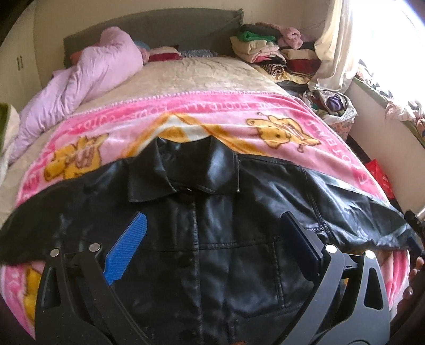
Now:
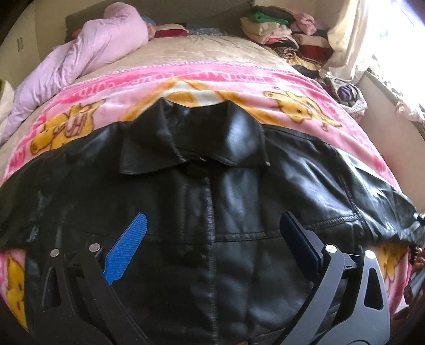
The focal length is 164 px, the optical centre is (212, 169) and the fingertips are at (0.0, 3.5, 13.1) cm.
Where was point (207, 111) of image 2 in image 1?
[194, 145]
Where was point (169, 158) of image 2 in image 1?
[164, 189]
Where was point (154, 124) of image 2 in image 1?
[152, 162]
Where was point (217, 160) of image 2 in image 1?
[200, 189]
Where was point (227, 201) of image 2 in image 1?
[208, 220]
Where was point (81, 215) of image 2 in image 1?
[99, 233]
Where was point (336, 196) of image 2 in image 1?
[303, 212]
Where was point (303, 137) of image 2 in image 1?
[276, 162]
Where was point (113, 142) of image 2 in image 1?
[120, 176]
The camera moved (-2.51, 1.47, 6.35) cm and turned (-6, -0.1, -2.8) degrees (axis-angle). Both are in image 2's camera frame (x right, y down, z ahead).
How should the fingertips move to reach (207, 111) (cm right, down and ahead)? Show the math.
Match in image 1: (194, 145)
Lens distortion: too large to triangulate
Estimated depth ~ 27.1 cm
Right of the camera ~ -0.8 cm
Down from the camera ~ -10.0 cm
From the fingertips = (right, down, depth) - fingertips = (-0.8, -10.0, 27.1) - (0.0, 3.5, 13.1) = (-0.8, -13.5, 14.0) cm
Is that point where the fingertips would close? no
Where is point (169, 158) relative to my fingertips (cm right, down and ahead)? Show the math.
Match in image 1: (164, 189)
Lens distortion: too large to triangulate
Estimated depth ~ 19.1 cm
Right of the camera = (x - centre x) * depth / focal length = (169 - 212) * 19.1 / 164 = -5.0 cm
Down from the camera = (y - centre y) * depth / focal length = (158 - 169) * 19.1 / 164 = -1.3 cm
From the fingertips = (right, down, depth) - fingertips = (-5.0, -1.3, 19.1) - (0.0, 3.5, 13.1) = (-5.0, -4.8, 6.0) cm
Is that point where the fingertips would close? no
